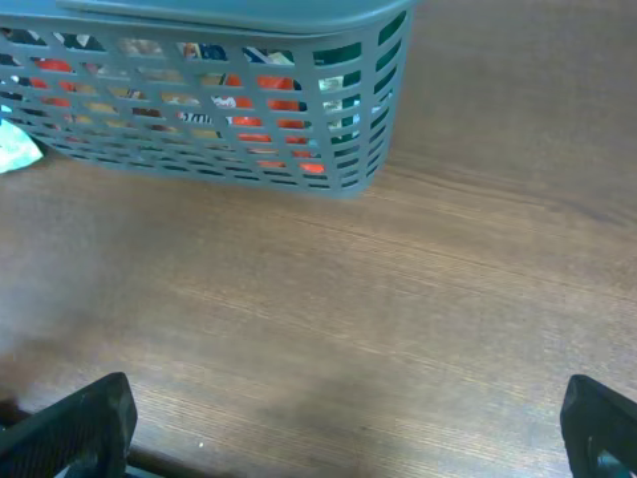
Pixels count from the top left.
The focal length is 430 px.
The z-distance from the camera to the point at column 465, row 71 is 0.48 m.
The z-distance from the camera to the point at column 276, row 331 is 0.41 m.
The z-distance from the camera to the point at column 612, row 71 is 0.45 m.
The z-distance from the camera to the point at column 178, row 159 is 0.40 m.
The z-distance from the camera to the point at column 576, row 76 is 0.46 m.
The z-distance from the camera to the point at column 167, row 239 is 0.46 m.
